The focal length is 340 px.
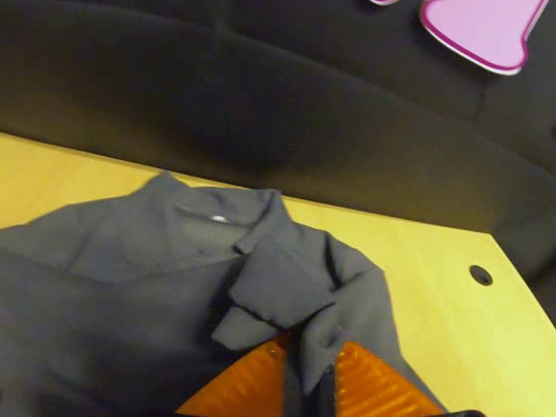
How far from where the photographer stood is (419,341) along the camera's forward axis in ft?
1.09

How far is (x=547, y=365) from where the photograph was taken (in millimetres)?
314

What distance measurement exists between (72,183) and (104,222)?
110 mm

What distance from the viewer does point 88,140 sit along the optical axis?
0.39m

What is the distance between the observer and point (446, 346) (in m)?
0.33

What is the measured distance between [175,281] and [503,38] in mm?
431

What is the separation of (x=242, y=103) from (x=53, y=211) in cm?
25.8

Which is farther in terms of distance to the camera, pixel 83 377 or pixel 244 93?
pixel 244 93

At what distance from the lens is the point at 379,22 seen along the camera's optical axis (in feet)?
0.80

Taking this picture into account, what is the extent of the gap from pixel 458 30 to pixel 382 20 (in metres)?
0.08

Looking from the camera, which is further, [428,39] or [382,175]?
[382,175]

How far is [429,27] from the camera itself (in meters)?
0.24

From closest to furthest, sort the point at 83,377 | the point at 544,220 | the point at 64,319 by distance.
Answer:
1. the point at 83,377
2. the point at 64,319
3. the point at 544,220

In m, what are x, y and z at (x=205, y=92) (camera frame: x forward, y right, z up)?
(0.321, -0.078, 0.136)

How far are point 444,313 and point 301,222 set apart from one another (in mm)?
243

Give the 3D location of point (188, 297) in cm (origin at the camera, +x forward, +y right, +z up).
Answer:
(28.6, -8.3, -9.3)

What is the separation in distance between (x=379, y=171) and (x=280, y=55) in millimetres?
220

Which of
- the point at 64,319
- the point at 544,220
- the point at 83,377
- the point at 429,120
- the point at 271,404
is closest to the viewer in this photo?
the point at 271,404

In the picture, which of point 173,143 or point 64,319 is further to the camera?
point 173,143

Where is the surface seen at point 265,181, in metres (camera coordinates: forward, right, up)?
(0.452, -0.017, 0.042)

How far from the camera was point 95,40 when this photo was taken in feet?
0.84

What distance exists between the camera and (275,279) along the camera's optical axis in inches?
6.81

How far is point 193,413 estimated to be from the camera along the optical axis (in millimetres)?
84
